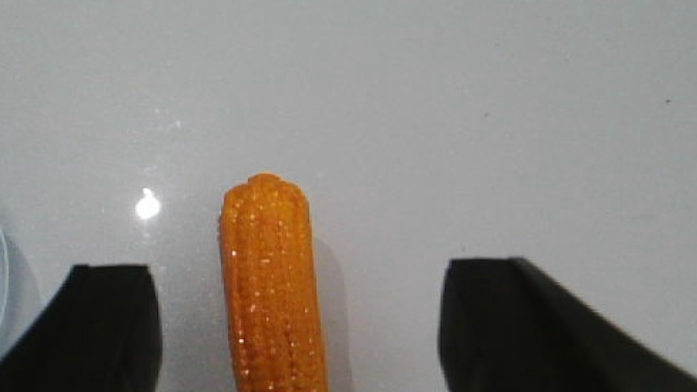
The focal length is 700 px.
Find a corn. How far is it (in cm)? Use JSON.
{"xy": [265, 225], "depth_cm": 32.8}
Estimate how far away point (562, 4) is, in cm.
44.2
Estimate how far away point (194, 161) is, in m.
0.403
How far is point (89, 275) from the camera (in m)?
0.109
